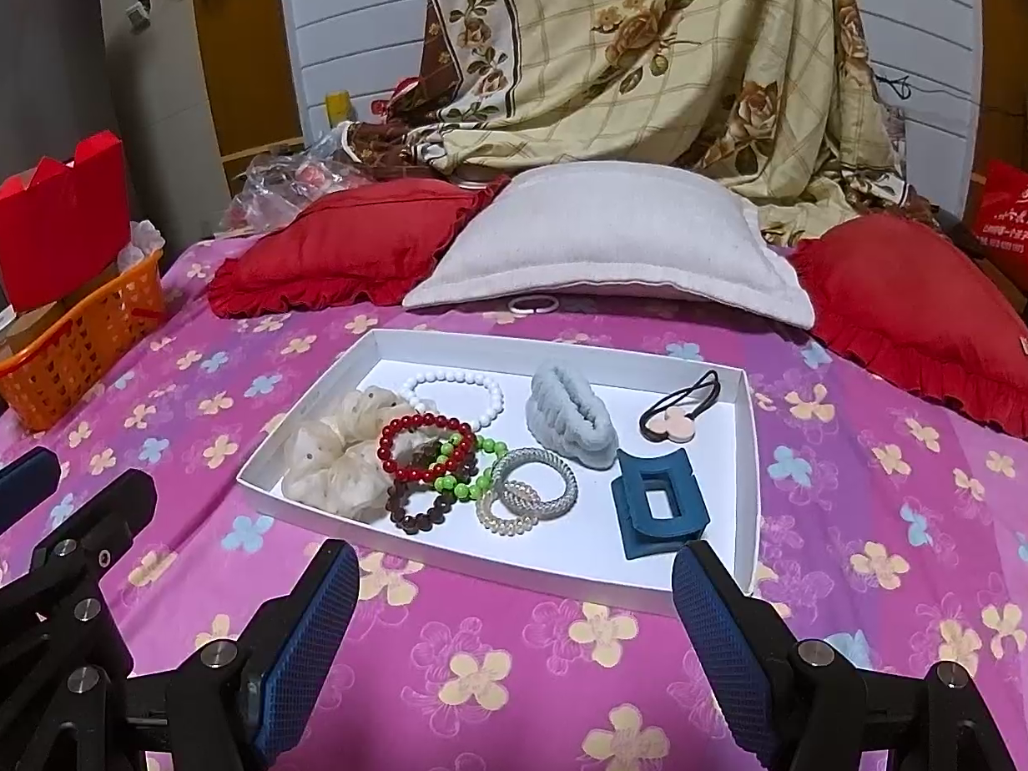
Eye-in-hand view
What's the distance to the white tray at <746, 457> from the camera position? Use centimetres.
roughly 32.5 centimetres
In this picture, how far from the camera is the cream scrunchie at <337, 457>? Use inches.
roughly 13.5 inches
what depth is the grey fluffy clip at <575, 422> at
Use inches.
roughly 12.9 inches
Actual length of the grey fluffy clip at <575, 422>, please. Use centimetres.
roughly 8.3 centimetres
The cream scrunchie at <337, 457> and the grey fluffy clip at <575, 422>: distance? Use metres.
roughly 0.164 metres
